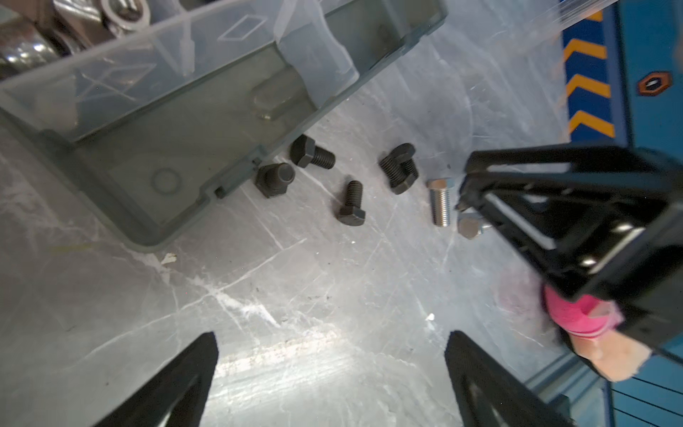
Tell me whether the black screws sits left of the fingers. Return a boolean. false
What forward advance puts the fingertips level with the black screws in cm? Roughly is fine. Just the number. 12
